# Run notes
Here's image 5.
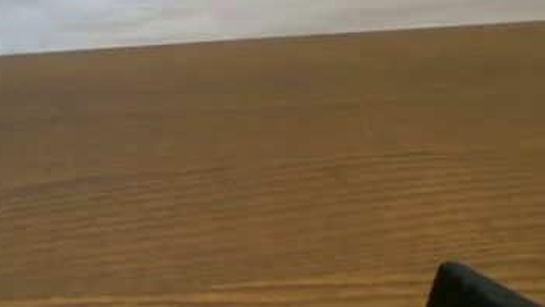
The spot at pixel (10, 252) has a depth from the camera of thirteen inches.
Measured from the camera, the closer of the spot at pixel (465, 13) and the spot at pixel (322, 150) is the spot at pixel (322, 150).
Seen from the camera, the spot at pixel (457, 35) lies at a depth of twenty-six inches.
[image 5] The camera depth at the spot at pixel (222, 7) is twenty-four inches.
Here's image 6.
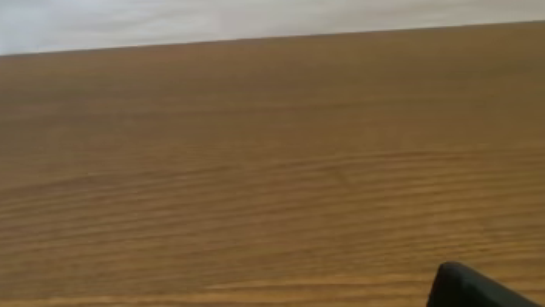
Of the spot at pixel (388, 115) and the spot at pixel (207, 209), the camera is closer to the spot at pixel (207, 209).
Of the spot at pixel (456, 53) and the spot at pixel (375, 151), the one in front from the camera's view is the spot at pixel (375, 151).
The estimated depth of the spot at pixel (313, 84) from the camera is twenty-one inches.
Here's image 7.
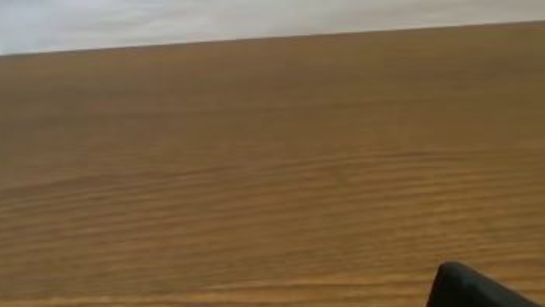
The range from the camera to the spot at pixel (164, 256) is thirteen inches.
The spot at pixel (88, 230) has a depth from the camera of fourteen inches.
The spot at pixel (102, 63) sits twenty-two inches from the camera.
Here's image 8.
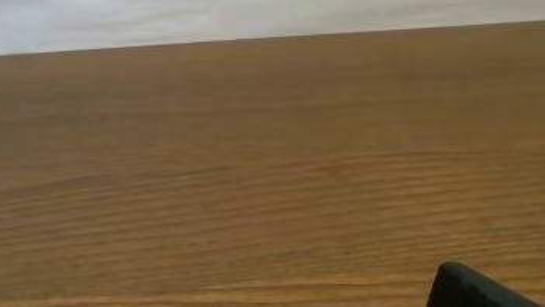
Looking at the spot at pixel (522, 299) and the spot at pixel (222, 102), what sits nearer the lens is the spot at pixel (522, 299).
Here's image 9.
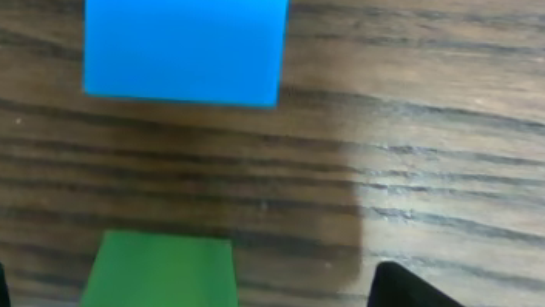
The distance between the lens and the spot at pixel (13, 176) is four inches.
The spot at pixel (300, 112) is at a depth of four inches.
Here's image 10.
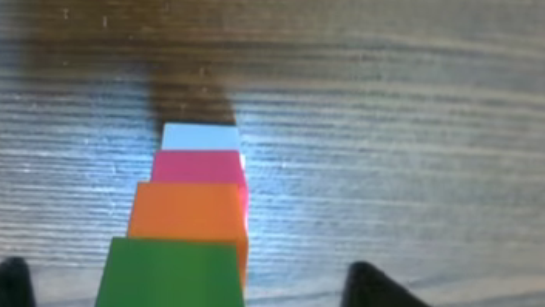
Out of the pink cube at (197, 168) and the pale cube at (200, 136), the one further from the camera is the pale cube.
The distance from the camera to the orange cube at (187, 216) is four inches.
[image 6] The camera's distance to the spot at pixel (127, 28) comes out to twenty-three inches.
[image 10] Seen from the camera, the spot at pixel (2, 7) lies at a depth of six inches.
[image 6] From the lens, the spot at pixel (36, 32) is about twenty-three inches away.
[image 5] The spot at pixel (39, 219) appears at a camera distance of fourteen inches.
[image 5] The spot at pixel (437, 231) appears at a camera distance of fifteen inches.
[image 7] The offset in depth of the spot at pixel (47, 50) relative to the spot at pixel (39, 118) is five inches.
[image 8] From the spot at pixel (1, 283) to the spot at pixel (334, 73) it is fifteen inches.
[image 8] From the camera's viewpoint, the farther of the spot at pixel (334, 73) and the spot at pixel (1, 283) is the spot at pixel (334, 73).
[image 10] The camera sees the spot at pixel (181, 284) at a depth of three inches.
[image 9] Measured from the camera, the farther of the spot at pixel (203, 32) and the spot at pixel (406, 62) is the spot at pixel (406, 62).
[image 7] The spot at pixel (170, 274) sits thirteen inches from the camera.
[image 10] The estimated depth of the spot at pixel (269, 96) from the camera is seven inches.
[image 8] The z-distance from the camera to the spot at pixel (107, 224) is fourteen inches.
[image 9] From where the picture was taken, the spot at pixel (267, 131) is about four inches away.
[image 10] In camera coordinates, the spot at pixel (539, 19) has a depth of seven inches.
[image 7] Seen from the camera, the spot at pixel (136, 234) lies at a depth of fourteen inches.
